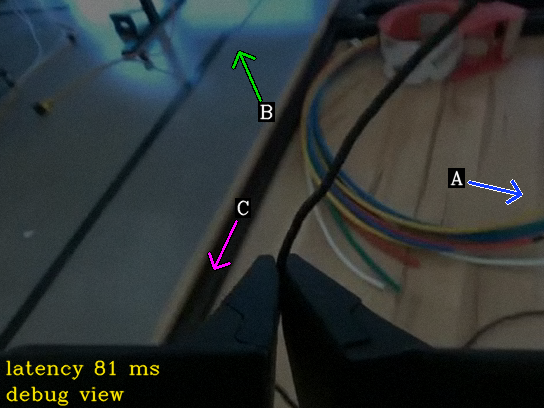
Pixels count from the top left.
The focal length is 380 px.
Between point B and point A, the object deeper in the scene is point B.
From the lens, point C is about 0.340 m away.
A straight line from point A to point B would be 2.119 m long.
